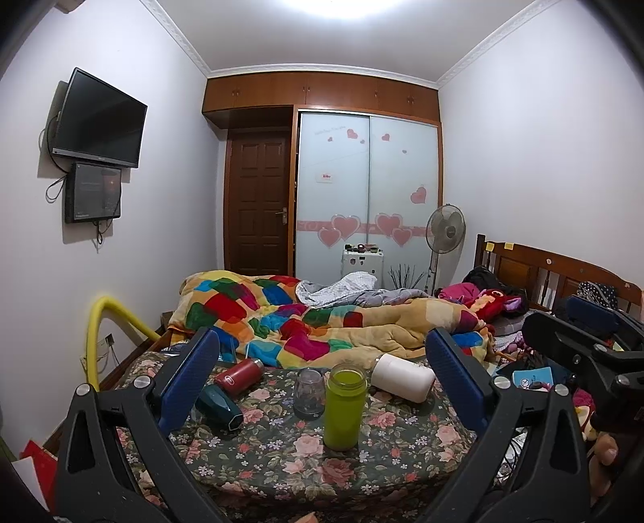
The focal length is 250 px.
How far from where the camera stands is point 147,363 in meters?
0.567

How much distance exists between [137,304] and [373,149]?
2417 millimetres

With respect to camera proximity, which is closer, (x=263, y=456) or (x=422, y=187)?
(x=263, y=456)

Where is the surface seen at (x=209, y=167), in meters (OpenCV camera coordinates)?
(-1.310, -1.057, 2.520)

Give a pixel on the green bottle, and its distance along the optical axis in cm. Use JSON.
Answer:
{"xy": [345, 406], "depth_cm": 31.1}

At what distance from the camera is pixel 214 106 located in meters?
2.048

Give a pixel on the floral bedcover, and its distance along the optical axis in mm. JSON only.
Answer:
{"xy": [282, 455], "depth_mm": 328}

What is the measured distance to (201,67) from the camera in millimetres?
1715

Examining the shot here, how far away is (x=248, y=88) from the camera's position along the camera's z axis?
2.033 metres

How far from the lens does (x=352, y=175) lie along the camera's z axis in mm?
2288

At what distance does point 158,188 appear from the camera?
5.066 ft

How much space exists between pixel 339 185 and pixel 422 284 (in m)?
1.254

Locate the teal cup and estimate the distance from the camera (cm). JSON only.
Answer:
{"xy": [219, 404], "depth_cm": 37.4}

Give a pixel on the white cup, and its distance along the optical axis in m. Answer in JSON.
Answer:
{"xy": [403, 376], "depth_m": 0.456}

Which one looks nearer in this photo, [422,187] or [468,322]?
[468,322]

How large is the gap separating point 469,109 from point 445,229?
3.754ft

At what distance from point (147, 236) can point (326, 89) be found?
2118 mm

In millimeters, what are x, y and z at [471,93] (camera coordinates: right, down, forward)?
(1302, -1447, 1508)

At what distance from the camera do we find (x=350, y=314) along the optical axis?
3.368ft

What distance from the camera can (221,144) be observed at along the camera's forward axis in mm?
2719
